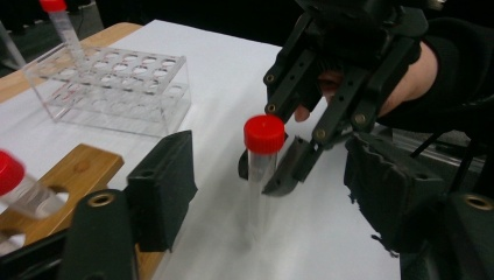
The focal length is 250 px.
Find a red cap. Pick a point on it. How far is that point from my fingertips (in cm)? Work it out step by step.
Where the fingertips would meet: at (270, 154), depth ≈ 11.2 cm
Red cap: at (265, 126), depth ≈ 12.8 cm
Ahead = object depth - fingertip depth = 12.8 - 11.2 = 1.6 cm
Right of the fingertips ≈ -0.1 cm
Down from the fingertips ≈ -1.3 cm
Straight-line distance = sqrt(ahead^2 + right^2 + down^2) = sqrt(1.6^2 + (-0.1)^2 + (-1.3)^2) = 2.1 cm
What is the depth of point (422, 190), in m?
0.063
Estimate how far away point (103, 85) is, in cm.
26.4
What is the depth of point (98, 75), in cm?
27.3
